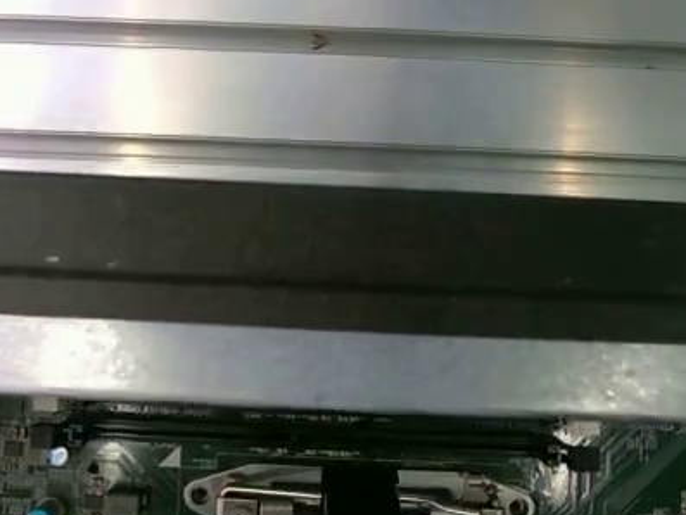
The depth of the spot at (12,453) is 20.0 cm.
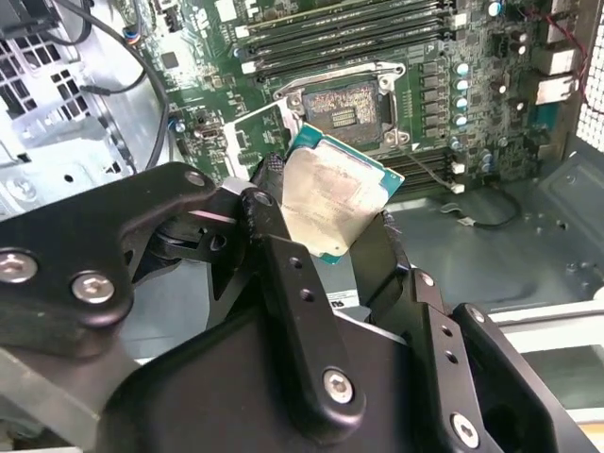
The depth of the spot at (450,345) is 8.8 cm.
